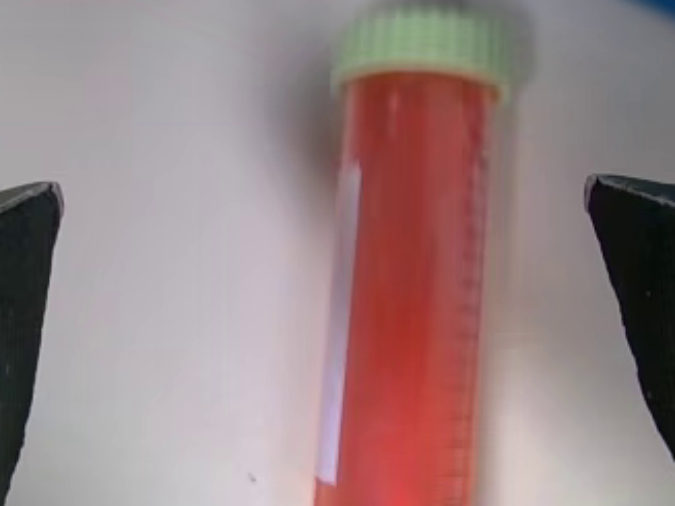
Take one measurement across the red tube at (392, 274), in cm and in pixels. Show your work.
True size ≈ 2.8 cm
Opposite edges: (332, 272), (481, 279)
Size in pixels = √((481 − 332)² + (279 − 272)²) = 149 px
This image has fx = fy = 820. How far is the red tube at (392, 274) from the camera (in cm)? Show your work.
Depth = focal length × true size ÷ size in pixels = 820 × 2.8 ÷ 149 = 15.4 cm
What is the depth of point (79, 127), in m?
0.195
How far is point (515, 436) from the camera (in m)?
0.166
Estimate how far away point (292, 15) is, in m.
0.191
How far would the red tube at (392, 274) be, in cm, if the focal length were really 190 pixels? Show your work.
Depth = focal length × true size ÷ size in pixels = 190 × 2.8 ÷ 149 = 3.6 cm
